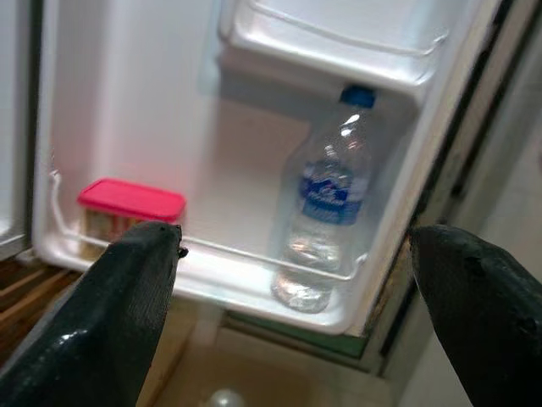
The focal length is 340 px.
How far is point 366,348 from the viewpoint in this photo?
1.109m

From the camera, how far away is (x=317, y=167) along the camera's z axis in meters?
0.287

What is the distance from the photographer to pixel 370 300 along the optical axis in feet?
1.049

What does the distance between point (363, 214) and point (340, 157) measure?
0.187ft

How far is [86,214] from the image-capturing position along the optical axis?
30.0 centimetres

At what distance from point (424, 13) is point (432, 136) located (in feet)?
0.358

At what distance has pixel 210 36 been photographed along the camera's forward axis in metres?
0.304

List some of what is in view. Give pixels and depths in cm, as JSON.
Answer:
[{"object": "bottle", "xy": [327, 212], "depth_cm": 29.6}, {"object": "container", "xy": [129, 209], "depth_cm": 29.1}]

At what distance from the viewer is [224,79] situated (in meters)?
0.314

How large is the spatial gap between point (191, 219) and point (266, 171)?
0.300 feet

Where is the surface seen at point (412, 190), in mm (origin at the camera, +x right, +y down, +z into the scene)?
(116, -8, 276)

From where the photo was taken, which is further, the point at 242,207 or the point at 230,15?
the point at 242,207

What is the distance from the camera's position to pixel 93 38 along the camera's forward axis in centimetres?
29.9

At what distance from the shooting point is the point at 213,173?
339 mm

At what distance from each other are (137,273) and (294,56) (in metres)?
0.239

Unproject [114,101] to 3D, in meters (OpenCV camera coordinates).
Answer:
(-0.148, -0.095, 0.324)
